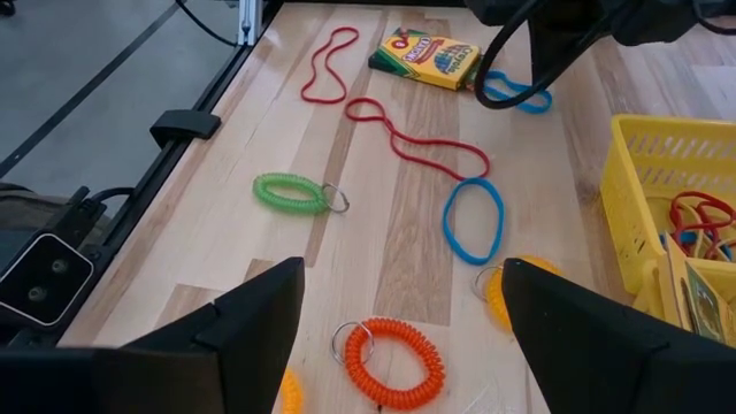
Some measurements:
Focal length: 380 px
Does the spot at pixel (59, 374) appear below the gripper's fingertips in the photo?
Yes.

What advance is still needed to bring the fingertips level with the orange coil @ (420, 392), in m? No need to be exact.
0.05 metres.

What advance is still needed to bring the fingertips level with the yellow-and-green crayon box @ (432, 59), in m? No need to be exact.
0.30 metres.

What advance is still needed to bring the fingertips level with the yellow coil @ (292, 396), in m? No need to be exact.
0.05 metres.

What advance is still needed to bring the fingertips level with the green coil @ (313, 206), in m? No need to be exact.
0.16 metres.

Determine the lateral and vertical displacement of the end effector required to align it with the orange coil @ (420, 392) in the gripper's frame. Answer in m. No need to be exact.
0.02 metres to the right and 0.10 metres down.

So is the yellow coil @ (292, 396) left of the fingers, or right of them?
Left.

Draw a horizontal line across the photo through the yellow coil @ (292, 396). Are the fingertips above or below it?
Above.

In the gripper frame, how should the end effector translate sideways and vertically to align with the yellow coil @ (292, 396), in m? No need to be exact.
0.05 metres to the left and 0.11 metres down.

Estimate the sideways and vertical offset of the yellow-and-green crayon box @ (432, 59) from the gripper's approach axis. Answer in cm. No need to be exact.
5 centimetres to the right and 6 centimetres up.

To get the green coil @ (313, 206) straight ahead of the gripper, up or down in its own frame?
Down.

